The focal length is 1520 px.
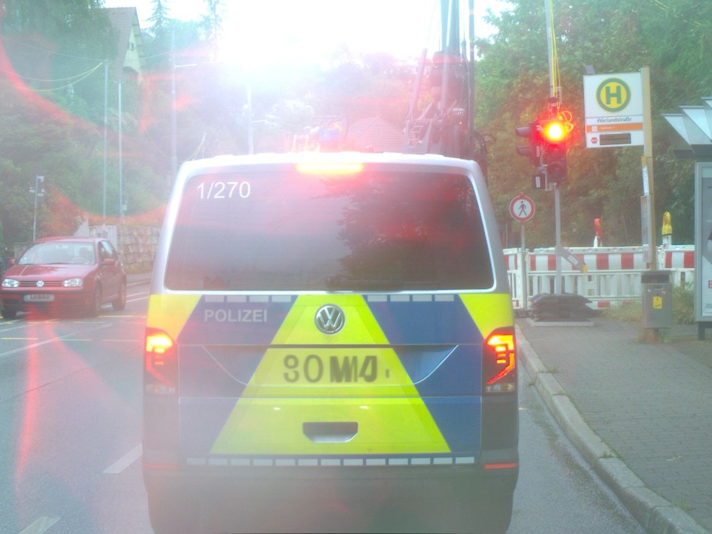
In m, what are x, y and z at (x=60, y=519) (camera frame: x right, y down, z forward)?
(-1.63, 1.38, 8.40)

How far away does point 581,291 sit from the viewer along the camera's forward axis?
24220mm

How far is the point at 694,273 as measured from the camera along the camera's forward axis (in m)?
23.4

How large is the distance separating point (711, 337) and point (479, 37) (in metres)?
41.2

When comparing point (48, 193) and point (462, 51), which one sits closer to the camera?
point (48, 193)

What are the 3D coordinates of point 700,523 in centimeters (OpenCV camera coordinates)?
(169, 125, 753)

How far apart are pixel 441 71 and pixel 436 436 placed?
168 ft

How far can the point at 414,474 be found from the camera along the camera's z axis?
23.0 ft

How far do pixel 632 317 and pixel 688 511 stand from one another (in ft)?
51.0

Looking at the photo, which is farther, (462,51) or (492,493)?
(462,51)

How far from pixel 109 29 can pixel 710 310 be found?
47.1 meters

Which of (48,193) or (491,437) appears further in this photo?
(48,193)

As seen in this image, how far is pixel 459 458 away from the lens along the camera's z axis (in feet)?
23.0

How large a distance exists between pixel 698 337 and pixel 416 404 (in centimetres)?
1376

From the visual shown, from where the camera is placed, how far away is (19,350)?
19.1 meters

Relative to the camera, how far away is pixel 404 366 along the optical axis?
7030mm

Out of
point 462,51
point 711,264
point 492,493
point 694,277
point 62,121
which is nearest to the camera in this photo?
point 492,493

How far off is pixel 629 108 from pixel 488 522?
40.8ft

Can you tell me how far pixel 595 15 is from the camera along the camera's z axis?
34.1 metres

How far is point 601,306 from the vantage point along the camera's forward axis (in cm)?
2401

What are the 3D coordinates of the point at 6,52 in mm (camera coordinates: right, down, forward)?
(-11030, -6735, 48038)

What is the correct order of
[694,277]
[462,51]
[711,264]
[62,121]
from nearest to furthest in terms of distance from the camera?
[711,264] < [694,277] < [62,121] < [462,51]

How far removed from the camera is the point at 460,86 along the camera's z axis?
56722mm
